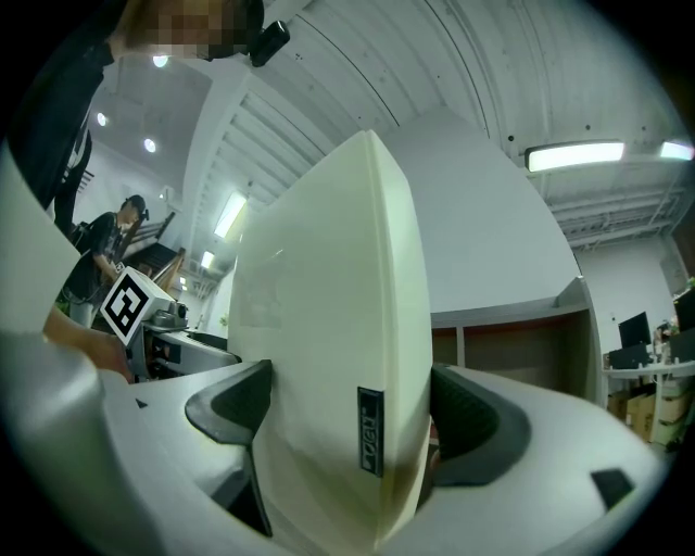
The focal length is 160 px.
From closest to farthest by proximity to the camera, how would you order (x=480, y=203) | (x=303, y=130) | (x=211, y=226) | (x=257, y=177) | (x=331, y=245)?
(x=331, y=245) < (x=480, y=203) < (x=303, y=130) < (x=257, y=177) < (x=211, y=226)

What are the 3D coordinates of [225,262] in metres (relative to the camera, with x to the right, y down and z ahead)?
(-3.047, -0.359, 3.502)

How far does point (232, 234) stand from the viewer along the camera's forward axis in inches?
102.44

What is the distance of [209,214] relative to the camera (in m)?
2.25

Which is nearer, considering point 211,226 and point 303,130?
point 303,130

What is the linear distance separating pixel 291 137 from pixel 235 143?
701mm

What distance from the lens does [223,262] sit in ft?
11.55

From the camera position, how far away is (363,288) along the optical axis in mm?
71

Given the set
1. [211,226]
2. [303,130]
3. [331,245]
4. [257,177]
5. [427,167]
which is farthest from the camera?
[211,226]

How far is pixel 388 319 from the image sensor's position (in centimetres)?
6.4

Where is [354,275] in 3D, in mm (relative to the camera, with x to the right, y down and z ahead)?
(3, -1, 75)

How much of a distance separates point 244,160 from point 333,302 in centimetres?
229.1

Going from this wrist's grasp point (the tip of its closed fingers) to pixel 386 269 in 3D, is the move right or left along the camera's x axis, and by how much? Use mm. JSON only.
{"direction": "right", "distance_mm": 23}

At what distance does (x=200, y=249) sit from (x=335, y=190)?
4.83 meters

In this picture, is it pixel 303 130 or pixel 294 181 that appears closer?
pixel 303 130

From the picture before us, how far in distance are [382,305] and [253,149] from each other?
2181 mm

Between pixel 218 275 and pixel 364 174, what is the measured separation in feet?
17.77

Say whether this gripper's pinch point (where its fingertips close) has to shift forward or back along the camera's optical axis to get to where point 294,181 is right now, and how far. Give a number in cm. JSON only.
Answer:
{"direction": "forward", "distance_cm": 161.2}

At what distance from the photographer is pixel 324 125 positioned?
1098mm

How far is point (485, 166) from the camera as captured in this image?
1.516ft

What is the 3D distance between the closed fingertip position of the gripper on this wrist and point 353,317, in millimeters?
51

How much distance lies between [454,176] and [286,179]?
5.916 feet

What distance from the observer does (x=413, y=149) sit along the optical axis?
828mm

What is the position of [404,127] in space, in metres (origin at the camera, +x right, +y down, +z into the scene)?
(0.470, -1.252, 1.053)

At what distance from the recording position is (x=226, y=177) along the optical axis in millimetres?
1667

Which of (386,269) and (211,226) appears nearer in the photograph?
(386,269)

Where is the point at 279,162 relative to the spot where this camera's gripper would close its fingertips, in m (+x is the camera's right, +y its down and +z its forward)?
(-0.752, -1.317, 1.413)
